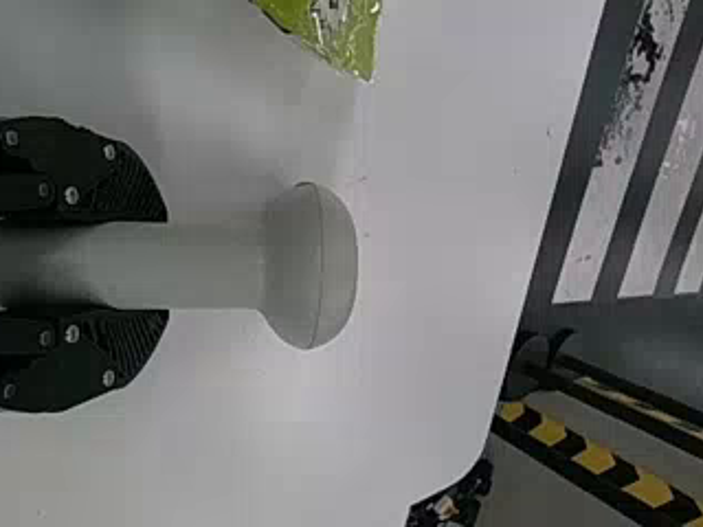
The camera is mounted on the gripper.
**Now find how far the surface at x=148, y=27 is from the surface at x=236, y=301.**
11.3 cm

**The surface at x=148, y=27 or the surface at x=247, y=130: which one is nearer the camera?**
the surface at x=148, y=27

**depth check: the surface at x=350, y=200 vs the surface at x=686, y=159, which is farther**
the surface at x=686, y=159

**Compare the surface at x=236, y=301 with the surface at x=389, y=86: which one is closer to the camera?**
the surface at x=236, y=301

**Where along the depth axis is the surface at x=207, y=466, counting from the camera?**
25.8 cm

